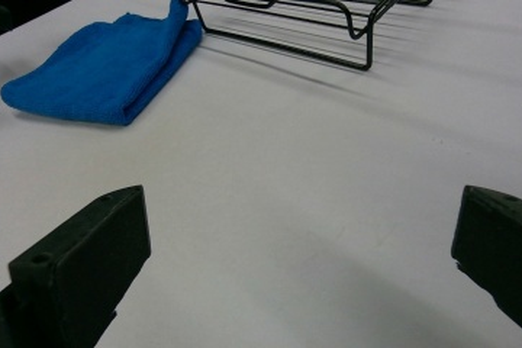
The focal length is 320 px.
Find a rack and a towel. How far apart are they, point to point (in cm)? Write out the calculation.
Rack: pixel (299, 26), depth ≈ 30.2 cm
Towel: pixel (100, 77), depth ≈ 29.9 cm
Difference in the image plane ≈ 19.6 cm
Depth difference = 30.2 − 29.9 = 0.3 cm
Straight-line distance = √(difference in the image plane² + depth difference²) = √(19.6² + 0.3²) = 19.6 cm
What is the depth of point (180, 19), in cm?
31.5
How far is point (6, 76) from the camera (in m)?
0.380
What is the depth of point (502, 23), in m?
0.238
